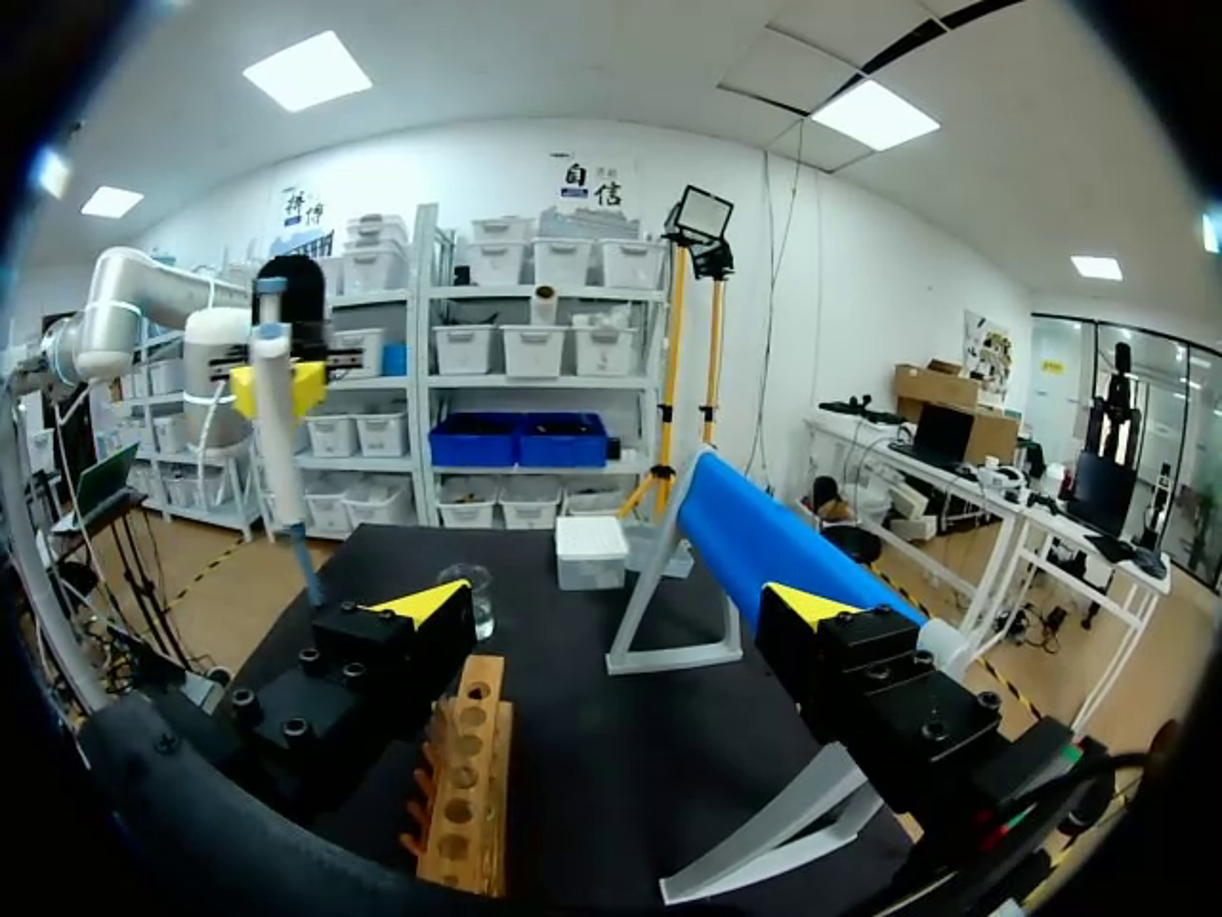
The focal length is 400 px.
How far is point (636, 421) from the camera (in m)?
2.478
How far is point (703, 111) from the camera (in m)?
1.761
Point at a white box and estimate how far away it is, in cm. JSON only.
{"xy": [592, 545], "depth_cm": 59.6}
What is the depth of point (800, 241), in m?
2.341
